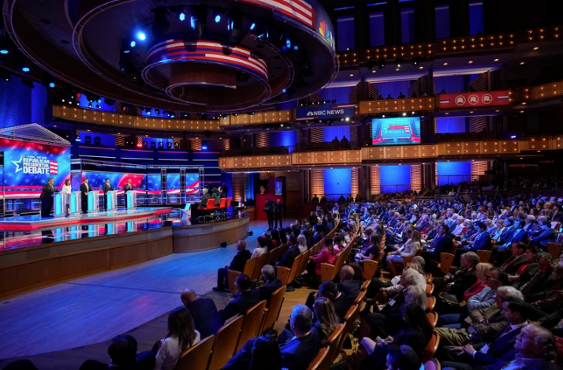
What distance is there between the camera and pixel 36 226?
28.8 ft

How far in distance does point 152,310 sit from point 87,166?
1384cm

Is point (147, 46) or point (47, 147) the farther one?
point (47, 147)

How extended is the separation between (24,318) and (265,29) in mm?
5942

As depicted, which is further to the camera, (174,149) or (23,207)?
(174,149)

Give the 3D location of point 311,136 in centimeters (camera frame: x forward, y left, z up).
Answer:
(2180, -194, 308)

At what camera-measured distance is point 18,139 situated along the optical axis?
37.4ft

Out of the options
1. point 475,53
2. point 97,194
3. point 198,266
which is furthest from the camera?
point 475,53

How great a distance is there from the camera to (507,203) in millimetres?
12156

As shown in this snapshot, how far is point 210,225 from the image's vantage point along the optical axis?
32.6ft

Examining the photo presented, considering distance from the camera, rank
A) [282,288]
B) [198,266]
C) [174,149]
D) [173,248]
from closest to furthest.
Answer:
[282,288] → [198,266] → [173,248] → [174,149]

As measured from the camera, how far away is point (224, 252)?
948 cm

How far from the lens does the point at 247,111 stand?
13.7 meters

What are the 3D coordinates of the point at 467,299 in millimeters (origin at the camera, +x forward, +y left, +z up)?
(3719, -2034, -1247)

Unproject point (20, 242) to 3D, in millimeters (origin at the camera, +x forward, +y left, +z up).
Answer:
(6223, 4772, -1051)

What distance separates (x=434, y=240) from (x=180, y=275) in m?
5.32

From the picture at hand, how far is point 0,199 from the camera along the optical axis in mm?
11273

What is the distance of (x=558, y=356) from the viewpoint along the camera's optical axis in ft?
7.34

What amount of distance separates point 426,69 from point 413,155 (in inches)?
206

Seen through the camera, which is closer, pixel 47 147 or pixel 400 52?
pixel 47 147

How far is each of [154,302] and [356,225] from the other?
6.38 m

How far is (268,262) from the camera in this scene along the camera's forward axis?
6.06m

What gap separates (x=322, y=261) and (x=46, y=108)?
55.1 ft
